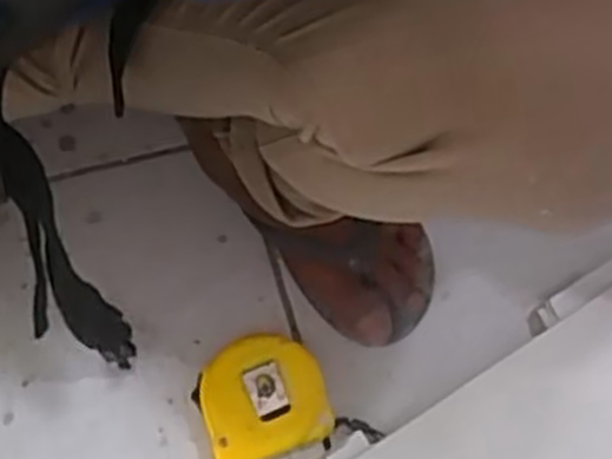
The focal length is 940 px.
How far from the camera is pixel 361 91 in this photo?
0.319 metres

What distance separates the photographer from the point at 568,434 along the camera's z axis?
0.568m

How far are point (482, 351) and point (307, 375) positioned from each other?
0.132 meters

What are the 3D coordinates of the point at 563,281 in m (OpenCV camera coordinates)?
(0.174, 0.035, 0.640)

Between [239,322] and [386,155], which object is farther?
[239,322]

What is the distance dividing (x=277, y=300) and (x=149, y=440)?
124 millimetres

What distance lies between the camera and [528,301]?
0.645 metres

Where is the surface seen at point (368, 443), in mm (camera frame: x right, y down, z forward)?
(38, 130, 580)

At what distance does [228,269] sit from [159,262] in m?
0.049

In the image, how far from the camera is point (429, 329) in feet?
2.109

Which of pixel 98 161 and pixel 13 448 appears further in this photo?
pixel 98 161

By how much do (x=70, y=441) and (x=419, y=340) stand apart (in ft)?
0.776

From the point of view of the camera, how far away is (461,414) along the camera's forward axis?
1.884 feet

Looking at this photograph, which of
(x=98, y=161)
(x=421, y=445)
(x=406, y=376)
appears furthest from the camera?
(x=98, y=161)

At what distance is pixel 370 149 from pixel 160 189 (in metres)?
0.379

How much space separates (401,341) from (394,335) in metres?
0.015

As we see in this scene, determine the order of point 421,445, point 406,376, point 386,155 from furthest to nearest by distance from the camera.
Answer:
point 406,376 > point 421,445 > point 386,155

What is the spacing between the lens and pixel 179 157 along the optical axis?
27.36 inches

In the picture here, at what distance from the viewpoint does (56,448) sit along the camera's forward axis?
60.0 centimetres

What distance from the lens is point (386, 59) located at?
308 millimetres

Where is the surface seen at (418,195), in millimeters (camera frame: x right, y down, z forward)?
(43, -13, 359)

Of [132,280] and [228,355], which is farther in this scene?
[132,280]

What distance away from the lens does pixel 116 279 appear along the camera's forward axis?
653mm
